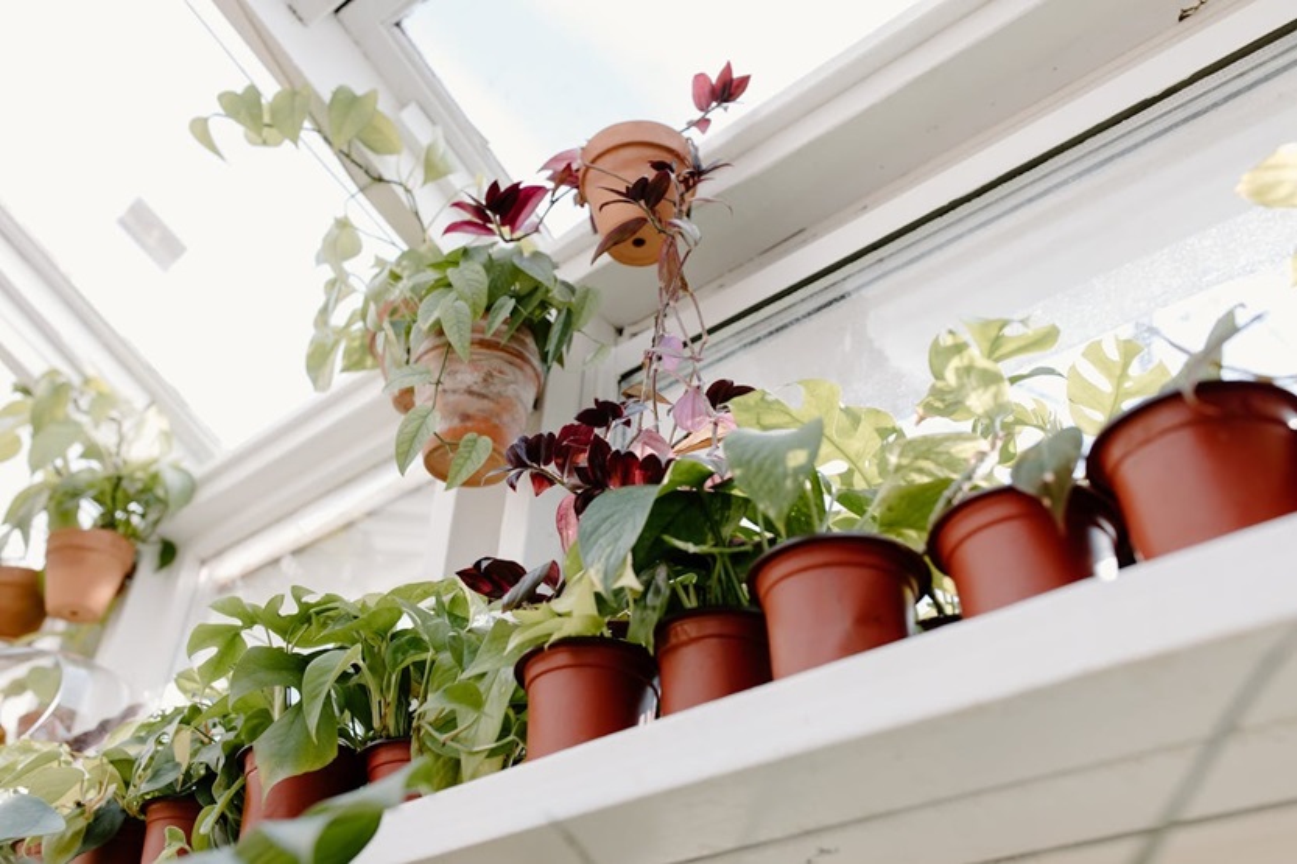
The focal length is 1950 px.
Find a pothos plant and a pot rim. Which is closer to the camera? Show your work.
Pothos plant: pixel (418, 266), depth ≈ 233.3 cm
Pot rim: pixel (852, 540), depth ≈ 133.7 cm
Comparison: 133.7 < 233.3
Answer: pot rim
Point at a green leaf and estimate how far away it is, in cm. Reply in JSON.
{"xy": [774, 466], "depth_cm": 132.2}
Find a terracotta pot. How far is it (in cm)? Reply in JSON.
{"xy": [1019, 545], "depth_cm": 129.2}
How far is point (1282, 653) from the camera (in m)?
1.13
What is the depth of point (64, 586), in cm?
292.0
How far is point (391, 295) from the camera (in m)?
2.32
